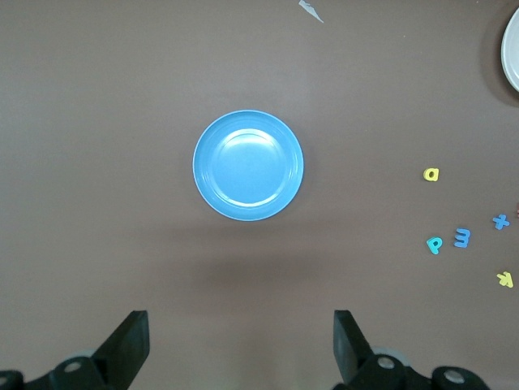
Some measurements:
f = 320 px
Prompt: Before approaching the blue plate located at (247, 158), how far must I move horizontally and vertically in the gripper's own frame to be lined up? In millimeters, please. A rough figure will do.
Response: left by 17mm / up by 98mm

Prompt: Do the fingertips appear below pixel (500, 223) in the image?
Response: yes

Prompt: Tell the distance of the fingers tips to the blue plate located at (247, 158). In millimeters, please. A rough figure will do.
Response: 433mm

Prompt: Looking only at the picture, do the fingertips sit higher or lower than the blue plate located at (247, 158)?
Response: lower

